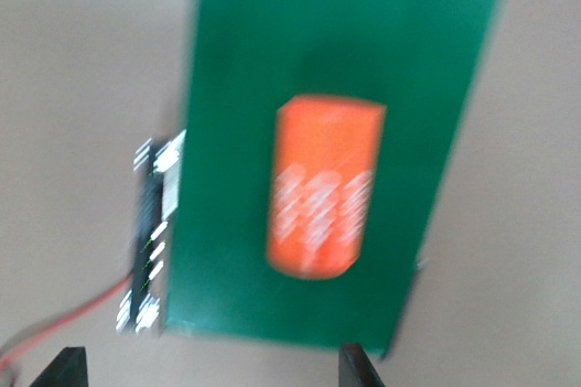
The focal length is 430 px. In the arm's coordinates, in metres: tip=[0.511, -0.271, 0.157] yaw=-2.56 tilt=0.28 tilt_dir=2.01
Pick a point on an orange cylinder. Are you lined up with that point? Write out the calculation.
Orange cylinder: pixel (324, 186)
Where the gripper would land: (231, 240)
Offset right in the picture ≈ 0.046 m
Offset up in the picture ≈ 0.051 m
Picture right, in the arm's axes = (cos(yaw), sin(yaw)) = (cos(-2.56), sin(-2.56)) = (-0.836, -0.549)
Picture up, in the arm's axes = (-sin(yaw), cos(yaw)) = (0.549, -0.836)
Move = offset right × picture right + offset up × picture up = 0.046 × (-0.836, -0.549) + 0.051 × (0.549, -0.836) = (-0.010, -0.068) m
New position = tip + move = (0.511, -0.271) + (-0.010, -0.068) = (0.501, -0.339) m
Length of the move = √((-0.010)² + (-0.068)²) = 0.069 m
Lined up (within 0.02 m)? 0.069 ≥ 0.02, so no
